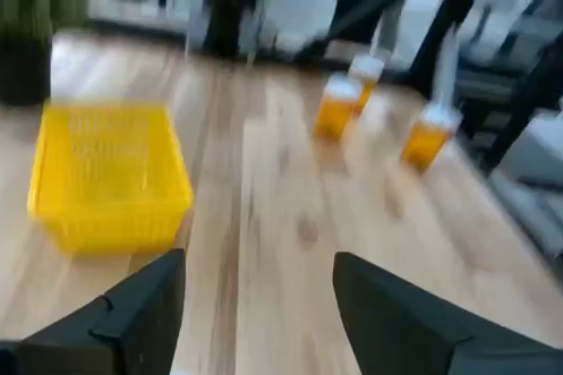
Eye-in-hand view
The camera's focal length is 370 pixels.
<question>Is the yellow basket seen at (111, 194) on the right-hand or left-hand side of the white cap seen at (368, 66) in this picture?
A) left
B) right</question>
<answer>A</answer>
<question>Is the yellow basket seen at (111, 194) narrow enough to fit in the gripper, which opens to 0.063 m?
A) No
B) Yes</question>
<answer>A</answer>
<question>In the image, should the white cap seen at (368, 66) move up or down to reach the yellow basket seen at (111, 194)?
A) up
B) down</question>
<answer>B</answer>
